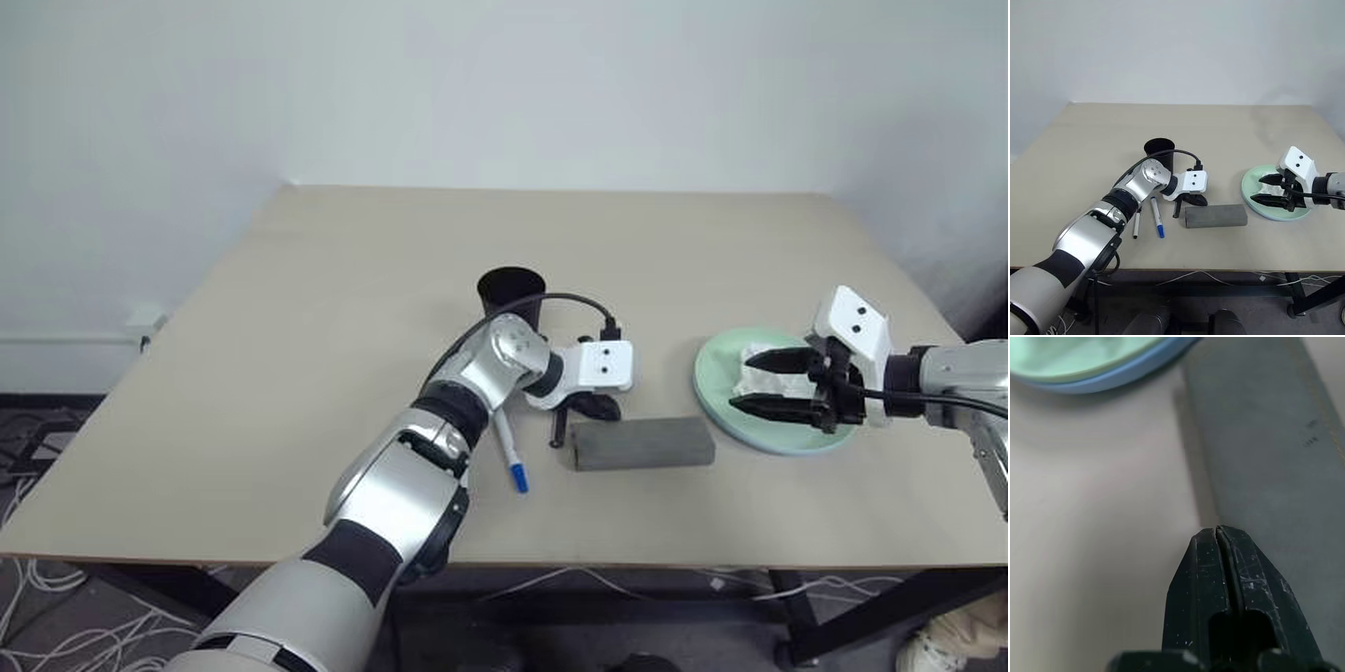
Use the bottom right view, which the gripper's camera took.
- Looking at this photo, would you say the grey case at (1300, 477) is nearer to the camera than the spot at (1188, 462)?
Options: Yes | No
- Yes
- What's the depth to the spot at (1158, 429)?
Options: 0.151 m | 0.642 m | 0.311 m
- 0.151 m
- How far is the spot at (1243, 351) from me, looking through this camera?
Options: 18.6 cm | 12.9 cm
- 12.9 cm
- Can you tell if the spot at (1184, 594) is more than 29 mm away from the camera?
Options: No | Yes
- Yes
